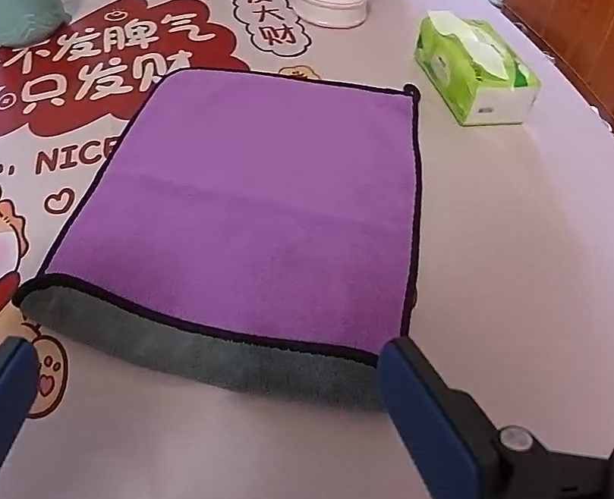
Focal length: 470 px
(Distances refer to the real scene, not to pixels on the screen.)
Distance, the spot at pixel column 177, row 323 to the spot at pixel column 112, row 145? 0.21 m
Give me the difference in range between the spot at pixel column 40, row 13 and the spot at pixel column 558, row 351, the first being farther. 0.13 m
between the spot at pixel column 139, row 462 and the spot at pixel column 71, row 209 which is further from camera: the spot at pixel column 71, row 209
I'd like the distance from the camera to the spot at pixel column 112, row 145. 0.42 m
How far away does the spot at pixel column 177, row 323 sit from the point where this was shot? 0.33 m
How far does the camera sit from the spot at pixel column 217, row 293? 0.35 m
